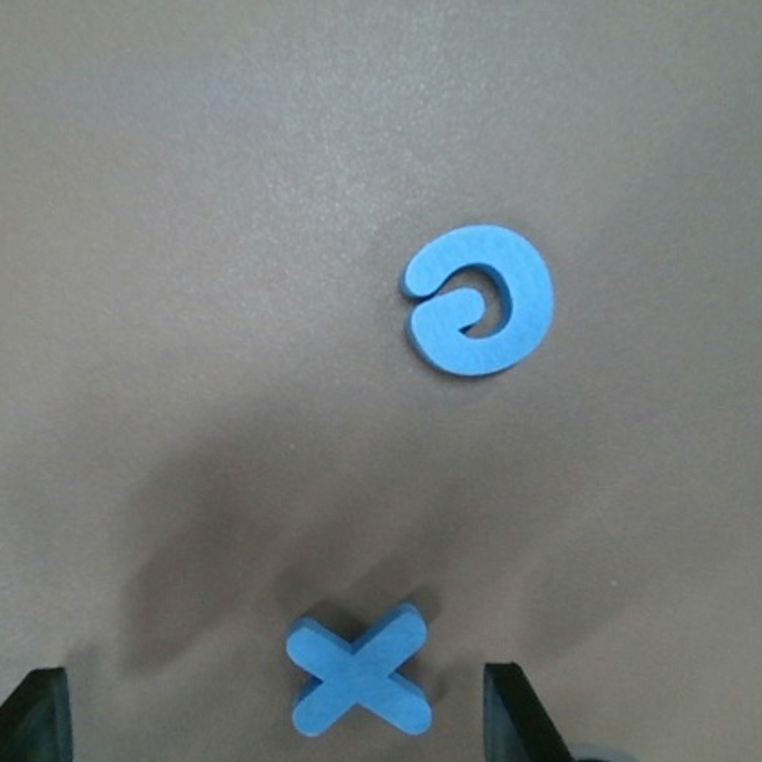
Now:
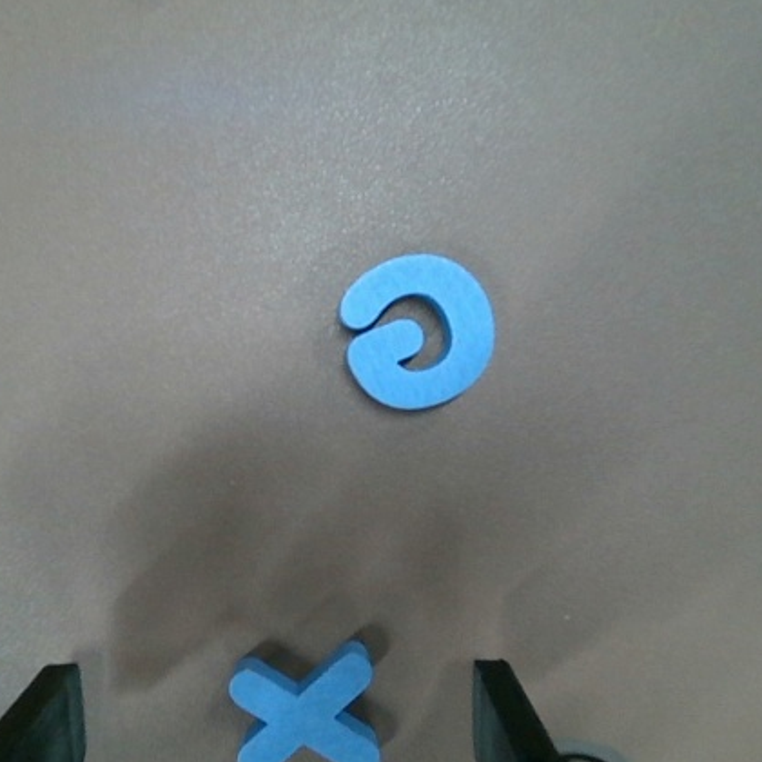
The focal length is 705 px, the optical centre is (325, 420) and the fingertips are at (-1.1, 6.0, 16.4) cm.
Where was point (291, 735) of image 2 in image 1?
[345, 693]
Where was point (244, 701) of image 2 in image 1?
[300, 659]
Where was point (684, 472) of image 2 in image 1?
[730, 444]
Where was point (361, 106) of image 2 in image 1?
[428, 81]
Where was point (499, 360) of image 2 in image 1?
[556, 329]
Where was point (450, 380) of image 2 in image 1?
[510, 347]
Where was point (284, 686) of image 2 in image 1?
[339, 645]
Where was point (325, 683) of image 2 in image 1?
[379, 643]
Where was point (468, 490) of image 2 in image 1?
[521, 458]
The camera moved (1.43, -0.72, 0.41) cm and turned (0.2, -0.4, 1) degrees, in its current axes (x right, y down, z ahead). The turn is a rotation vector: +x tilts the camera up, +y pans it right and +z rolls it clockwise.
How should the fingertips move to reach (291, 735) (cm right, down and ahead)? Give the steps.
Match in image 1: (345, 693)
Lens distortion: small
Without the rotation = (345, 693) rotated by (-0.2, 0.4, -1) degrees = (355, 695)
Parallax in x = 355 - 291 = 64 px
Pixels from centre = 355 - 325 = 30 px
Depth = (focal length · move right - pixels from centre · move ahead) / parallax = (705 · 1.43 - 30 · 0.41) / 64 = (1008.15 - 12.3) / 64 = 995.85 / 64 = 15.6 cm
Right of the camera = (x - centre x) · depth / focal length = (291 - 325) · 15.6 / 705 = -0.8 cm
Down from the camera = (y - centre y) · depth / focal length = (735 - 420) · 15.6 / 705 = 7.0 cm
Offset = (right, down, depth) - fingertips = (-0.8, 7.0, 15.6) - (-1.1, 6.0, 16.4) = (0.3, 1.0, -0.8) cm
Between the fingers? yes
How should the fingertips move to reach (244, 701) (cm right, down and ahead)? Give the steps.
Match in image 1: (300, 659)
Lens distortion: small
Without the rotation = (300, 659) rotated by (-0.2, 0.4, -1) degrees = (309, 662)
Parallax in x = 309 - 244 = 65 px
Pixels from centre = 309 - 325 = -16 px
Depth = (focal length · move right - pixels from centre · move ahead) / parallax = (705 · 1.43 - (-16) · 0.41) / 65 = (1008.15 - (-6.56)) / 65 = 1014.71 / 65 = 15.6 cm
Right of the camera = (x - centre x) · depth / focal length = (244 - 325) · 15.6 / 705 = -1.8 cm
Down from the camera = (y - centre y) · depth / focal length = (701 - 420) · 15.6 / 705 = 6.2 cm
Offset = (right, down, depth) - fingertips = (-1.8, 6.2, 15.6) - (-1.1, 6.0, 16.4) = (-0.7, 0.2, -0.8) cm
Between the fingers? yes
